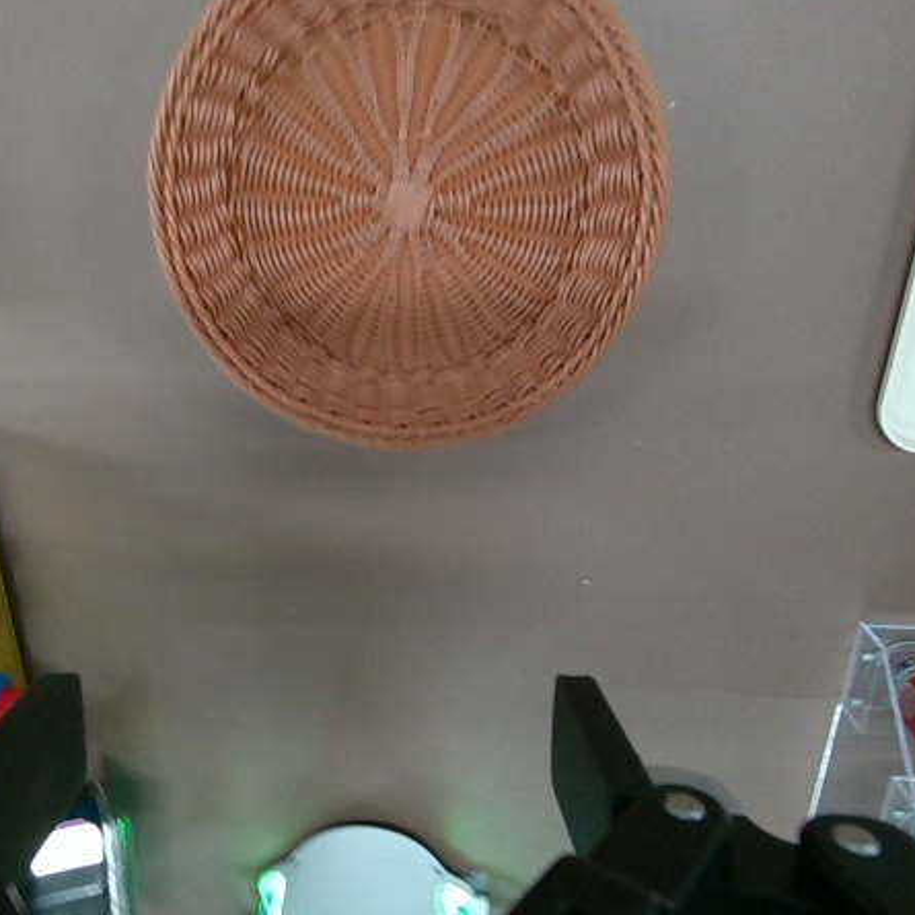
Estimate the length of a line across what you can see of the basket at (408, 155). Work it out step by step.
Real size ≈ 28.9 cm
Edge pixels: (149, 188), (665, 188)
Apparent size = 665 - 149 = 516 px
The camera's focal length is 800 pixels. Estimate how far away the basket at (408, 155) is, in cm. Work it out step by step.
Depth = focal length × real size / apparent size = 800 × 28.9 / 516 = 44.8 cm
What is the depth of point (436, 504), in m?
0.577
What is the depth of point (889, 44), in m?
0.455
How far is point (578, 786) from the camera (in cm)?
12.6
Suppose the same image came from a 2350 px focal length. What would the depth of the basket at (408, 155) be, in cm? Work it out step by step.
Depth = focal length × real size / apparent size = 2350 × 28.9 / 516 = 131.6 cm
